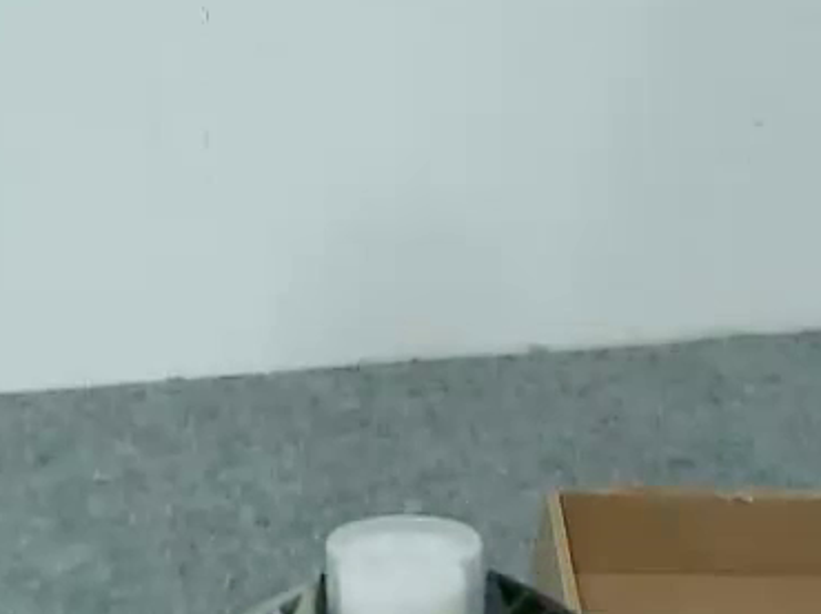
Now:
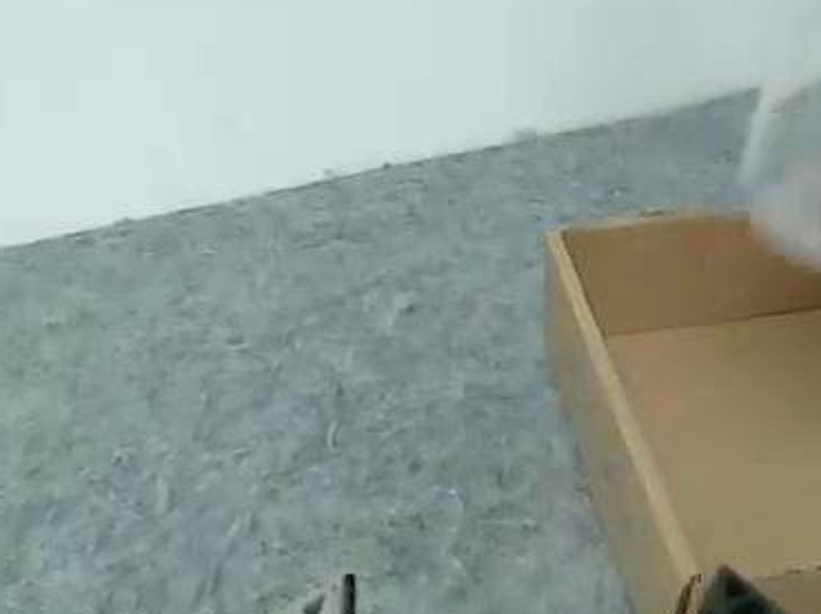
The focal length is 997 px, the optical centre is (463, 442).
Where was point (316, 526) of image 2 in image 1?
out of view
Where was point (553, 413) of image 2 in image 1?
out of view
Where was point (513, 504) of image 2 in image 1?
out of view
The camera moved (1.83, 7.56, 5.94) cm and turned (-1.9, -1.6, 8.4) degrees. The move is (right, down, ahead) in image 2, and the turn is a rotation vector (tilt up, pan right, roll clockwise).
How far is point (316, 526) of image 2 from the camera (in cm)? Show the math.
Same point in image 1: out of view, so can't triangulate
Estimated depth ≈ 34.7 cm
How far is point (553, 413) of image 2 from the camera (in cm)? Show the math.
Same point in image 1: out of view, so can't triangulate
Estimated depth ≈ 36.9 cm
